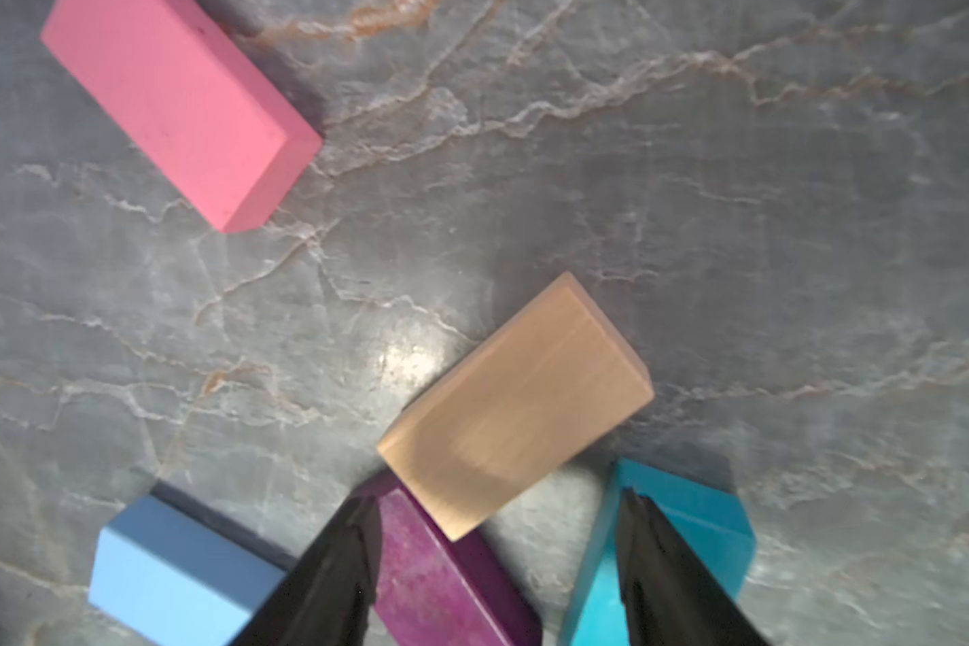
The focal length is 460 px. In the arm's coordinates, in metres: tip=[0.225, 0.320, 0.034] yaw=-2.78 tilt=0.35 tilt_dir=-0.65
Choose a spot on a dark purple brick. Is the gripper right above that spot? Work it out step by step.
Dark purple brick: pixel (452, 591)
Where the gripper would land: (503, 496)
Error right in the picture ≈ -0.012 m
Error up in the picture ≈ -0.026 m
Picture right, in the arm's axes = (cos(yaw), sin(yaw)) = (cos(-2.78), sin(-2.78)) = (-0.935, -0.354)
Picture up, in the arm's axes = (-sin(yaw), cos(yaw)) = (0.354, -0.935)
Move = error right * picture right + error up * picture up = -0.012 * (-0.935, -0.354) + (-0.026) * (0.354, -0.935) = (0.002, 0.029) m
New position = tip + move = (0.225, 0.320) + (0.002, 0.029) = (0.227, 0.349) m
Length of the move = sqrt(0.002^2 + 0.029^2) = 0.029 m
Lined up (within 0.02 m)? 0.029 >= 0.02, so no
